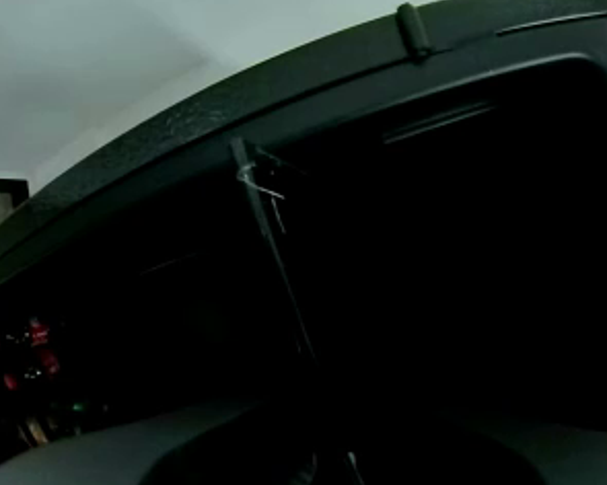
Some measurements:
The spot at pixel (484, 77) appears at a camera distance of 9 centimetres.
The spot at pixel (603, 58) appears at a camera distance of 8 centimetres.
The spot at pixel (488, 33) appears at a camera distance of 9 centimetres.
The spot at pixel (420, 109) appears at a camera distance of 11 centimetres.
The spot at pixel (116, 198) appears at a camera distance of 13 centimetres.
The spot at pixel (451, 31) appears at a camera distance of 9 centimetres.
